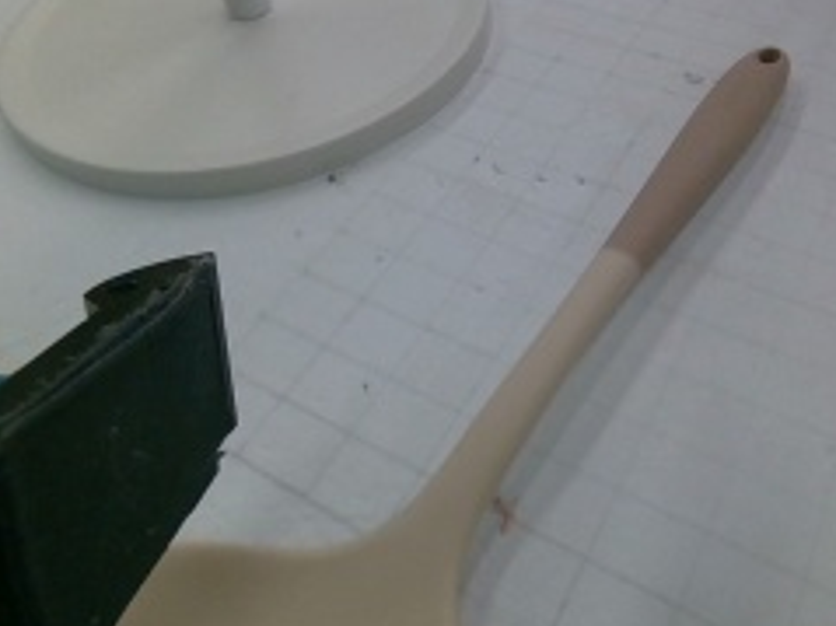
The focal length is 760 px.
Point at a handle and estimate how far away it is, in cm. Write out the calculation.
Location: (711, 141)
Edge pixels: (679, 137), (726, 172)
Apparent size = √((726 - 679)² + (172 - 137)²) = 59 px
True size ≈ 2.0 cm
Distance = focal length × true size / apparent size = 760 × 2.0 / 59 = 25.8 cm
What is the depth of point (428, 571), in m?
0.183
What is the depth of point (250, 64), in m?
0.304
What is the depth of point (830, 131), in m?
0.281
